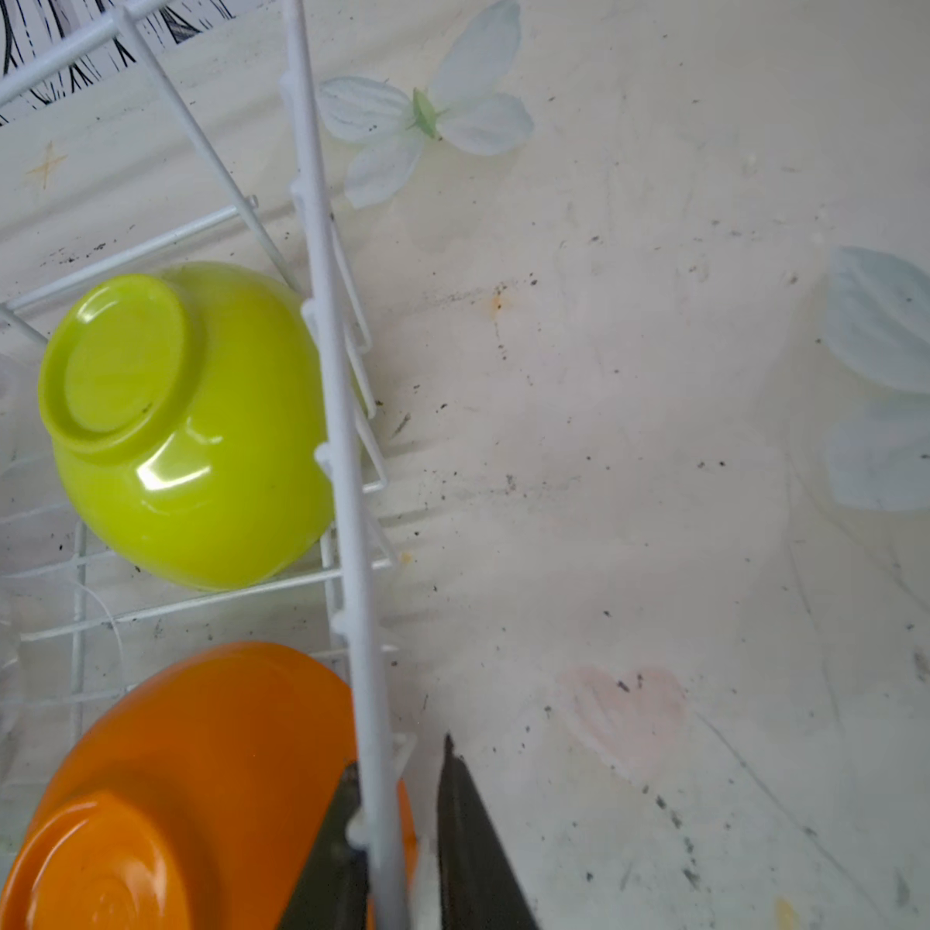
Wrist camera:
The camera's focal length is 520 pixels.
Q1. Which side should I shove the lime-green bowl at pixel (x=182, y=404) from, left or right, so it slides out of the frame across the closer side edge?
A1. right

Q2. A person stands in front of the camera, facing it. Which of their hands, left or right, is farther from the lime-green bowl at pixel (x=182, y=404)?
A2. left

